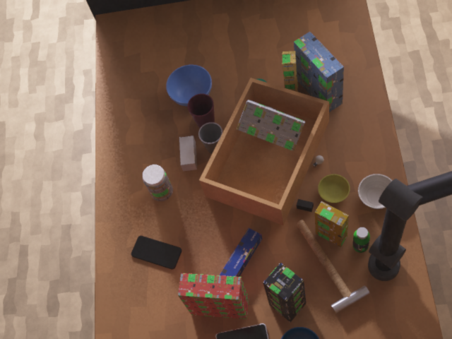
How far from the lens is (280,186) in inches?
82.68

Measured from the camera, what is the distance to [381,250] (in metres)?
1.79

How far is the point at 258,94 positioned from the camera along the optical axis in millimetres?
2194

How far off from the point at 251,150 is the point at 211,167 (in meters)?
0.18

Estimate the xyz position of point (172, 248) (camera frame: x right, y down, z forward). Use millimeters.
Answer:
(-159, 235, 2051)

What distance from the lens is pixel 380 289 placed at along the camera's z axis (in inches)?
75.66

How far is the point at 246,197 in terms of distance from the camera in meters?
1.97

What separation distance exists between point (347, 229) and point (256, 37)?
0.79 m

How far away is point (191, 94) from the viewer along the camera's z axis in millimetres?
2289

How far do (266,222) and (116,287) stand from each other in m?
0.49

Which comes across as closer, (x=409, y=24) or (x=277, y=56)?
(x=277, y=56)

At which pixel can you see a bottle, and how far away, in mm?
(361, 240), 1905 mm

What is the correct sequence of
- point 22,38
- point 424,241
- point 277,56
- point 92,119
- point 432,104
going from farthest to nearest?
point 22,38 > point 92,119 > point 432,104 > point 424,241 > point 277,56

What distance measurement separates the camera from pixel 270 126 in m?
2.03

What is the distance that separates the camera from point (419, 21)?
330.1 cm

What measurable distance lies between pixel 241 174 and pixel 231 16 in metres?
0.62

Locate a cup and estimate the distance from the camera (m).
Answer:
(201, 108), 2.218 m

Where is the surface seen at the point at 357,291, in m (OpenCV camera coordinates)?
(0.364, 0.338, 1.904)

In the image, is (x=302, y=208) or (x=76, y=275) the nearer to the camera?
(x=302, y=208)
